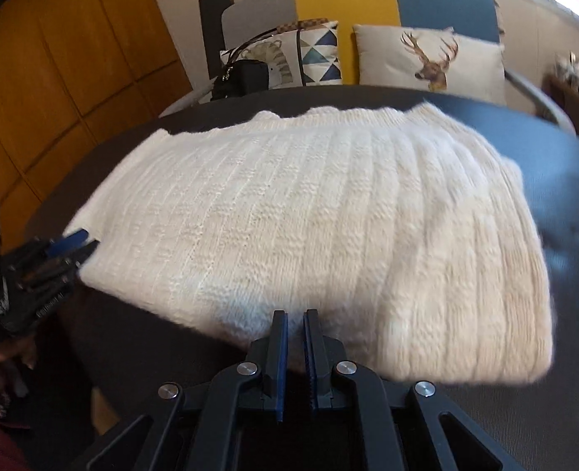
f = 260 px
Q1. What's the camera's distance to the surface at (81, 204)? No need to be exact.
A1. 42cm

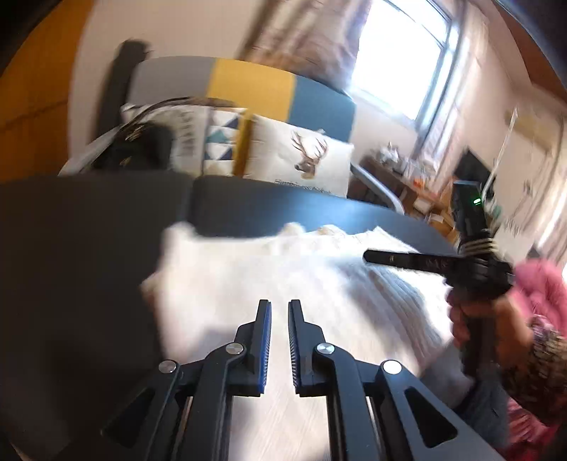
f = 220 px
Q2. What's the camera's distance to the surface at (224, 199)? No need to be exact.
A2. 40cm

